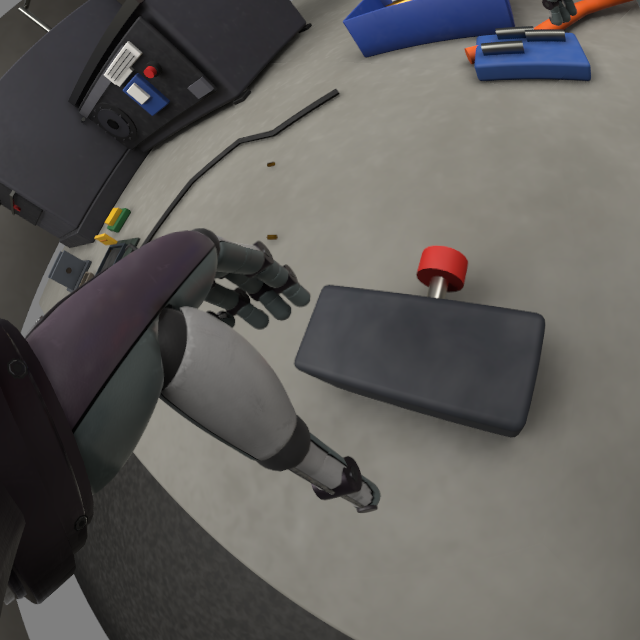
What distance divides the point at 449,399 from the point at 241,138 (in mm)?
866

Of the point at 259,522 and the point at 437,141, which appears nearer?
the point at 259,522

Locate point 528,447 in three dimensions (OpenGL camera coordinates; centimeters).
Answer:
(19.2, -11.8, -24.5)

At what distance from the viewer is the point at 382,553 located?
10.72 inches

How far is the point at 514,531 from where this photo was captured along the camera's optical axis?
0.718 feet

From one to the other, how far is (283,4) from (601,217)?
161.3 centimetres

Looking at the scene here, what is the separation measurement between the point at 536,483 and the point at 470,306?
17.8 centimetres

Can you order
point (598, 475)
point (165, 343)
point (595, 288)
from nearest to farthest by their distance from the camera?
1. point (165, 343)
2. point (598, 475)
3. point (595, 288)

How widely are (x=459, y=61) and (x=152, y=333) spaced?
777mm

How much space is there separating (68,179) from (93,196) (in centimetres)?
18.0

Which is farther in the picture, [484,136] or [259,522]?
[484,136]

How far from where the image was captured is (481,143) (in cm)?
39.9

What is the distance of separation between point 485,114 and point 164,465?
799 millimetres

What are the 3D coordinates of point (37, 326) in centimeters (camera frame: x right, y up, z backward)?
(-7.0, -0.2, -6.0)

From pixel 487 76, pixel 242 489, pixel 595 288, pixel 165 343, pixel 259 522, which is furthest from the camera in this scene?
pixel 487 76

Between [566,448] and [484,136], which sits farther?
[484,136]

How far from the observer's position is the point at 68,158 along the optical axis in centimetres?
122.0

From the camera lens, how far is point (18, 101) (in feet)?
2.897

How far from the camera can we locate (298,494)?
0.348 m

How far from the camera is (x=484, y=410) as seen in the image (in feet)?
0.661

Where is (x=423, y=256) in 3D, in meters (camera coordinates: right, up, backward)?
(0.099, 0.061, -0.301)

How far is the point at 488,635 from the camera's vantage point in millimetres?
178

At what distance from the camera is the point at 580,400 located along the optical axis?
23.3 centimetres
